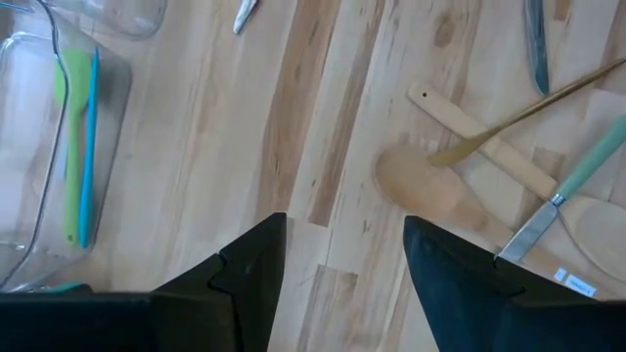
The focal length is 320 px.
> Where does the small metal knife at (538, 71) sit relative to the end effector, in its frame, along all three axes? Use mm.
Right by 212mm, then up by 49mm, then forward by 236mm
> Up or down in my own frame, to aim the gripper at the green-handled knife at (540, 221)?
Down
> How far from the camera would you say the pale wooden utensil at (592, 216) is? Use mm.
312mm
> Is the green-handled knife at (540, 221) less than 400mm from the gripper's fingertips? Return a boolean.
True
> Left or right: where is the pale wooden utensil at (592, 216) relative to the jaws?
Right
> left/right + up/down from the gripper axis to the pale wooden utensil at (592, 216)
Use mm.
Right by 265mm, then down by 87mm
